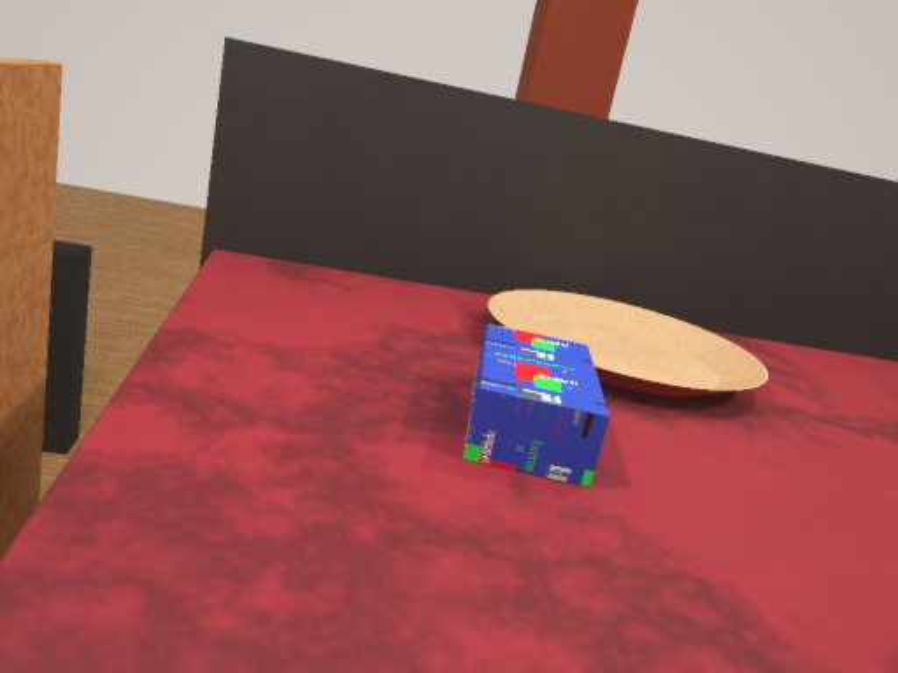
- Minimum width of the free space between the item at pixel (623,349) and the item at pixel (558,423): 0.026 m
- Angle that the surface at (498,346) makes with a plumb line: 90°
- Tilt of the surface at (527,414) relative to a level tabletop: 90°
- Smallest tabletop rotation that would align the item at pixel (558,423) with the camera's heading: 1°
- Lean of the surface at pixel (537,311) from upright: 62°
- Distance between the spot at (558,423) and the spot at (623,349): 0.288 m
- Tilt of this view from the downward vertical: 73°
